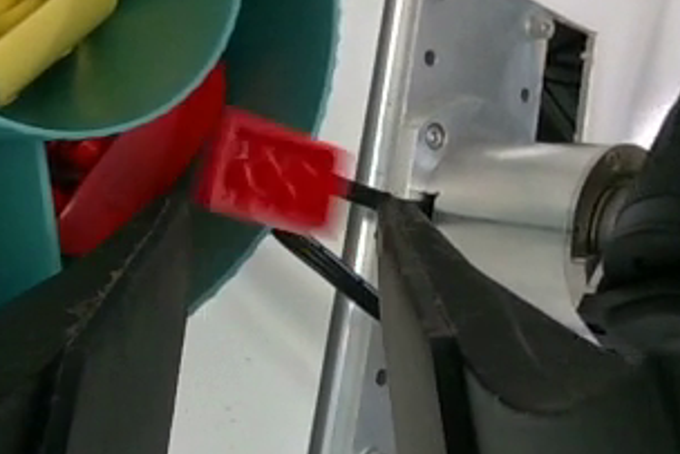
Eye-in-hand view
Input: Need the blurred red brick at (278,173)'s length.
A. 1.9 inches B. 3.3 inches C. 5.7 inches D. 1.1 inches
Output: D
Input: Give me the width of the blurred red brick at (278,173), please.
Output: 0.7 inches
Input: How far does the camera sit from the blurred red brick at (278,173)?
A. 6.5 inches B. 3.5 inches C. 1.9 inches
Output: A
